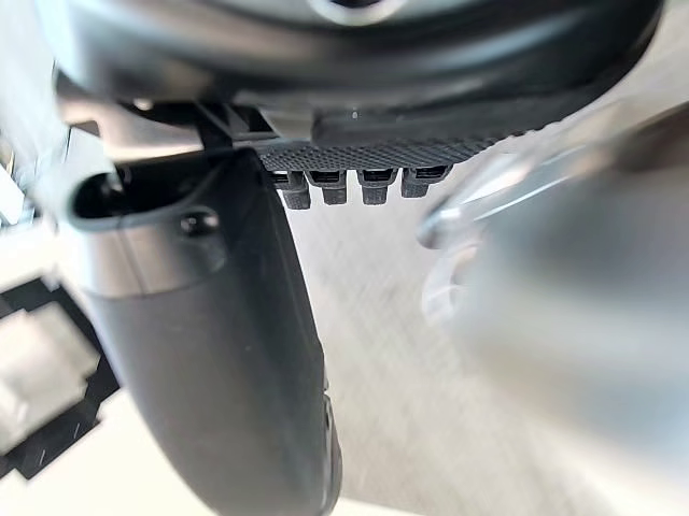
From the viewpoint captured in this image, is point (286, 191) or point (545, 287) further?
point (545, 287)

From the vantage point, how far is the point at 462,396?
0.833 metres

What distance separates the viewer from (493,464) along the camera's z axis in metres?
0.891

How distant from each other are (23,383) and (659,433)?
4.149 feet

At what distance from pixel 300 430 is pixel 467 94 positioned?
0.235ft

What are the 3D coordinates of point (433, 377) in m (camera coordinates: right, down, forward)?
(0.218, 0.305, 0.852)

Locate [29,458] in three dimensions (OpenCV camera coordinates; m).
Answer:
(-0.843, 0.520, 0.832)

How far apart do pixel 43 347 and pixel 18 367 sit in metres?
0.070

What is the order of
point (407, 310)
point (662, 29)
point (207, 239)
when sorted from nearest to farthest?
point (207, 239), point (662, 29), point (407, 310)

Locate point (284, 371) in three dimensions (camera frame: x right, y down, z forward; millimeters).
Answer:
(-13, 22, 64)

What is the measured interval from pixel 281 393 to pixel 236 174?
0.138ft

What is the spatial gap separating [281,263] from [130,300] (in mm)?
25

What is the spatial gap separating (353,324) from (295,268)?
2.786 feet

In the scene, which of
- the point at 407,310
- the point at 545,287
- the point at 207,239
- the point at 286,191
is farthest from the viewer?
the point at 407,310

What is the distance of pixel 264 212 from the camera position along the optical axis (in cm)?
6.1

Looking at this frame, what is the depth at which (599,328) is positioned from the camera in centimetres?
15.5

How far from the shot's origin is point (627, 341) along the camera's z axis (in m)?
0.144

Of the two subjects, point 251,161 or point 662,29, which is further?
point 662,29

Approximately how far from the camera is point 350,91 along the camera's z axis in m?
0.050

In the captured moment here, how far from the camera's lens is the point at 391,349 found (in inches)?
34.61

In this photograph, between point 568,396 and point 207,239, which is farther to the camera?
point 568,396

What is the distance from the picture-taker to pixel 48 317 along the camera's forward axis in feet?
3.095

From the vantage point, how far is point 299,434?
0.228 feet
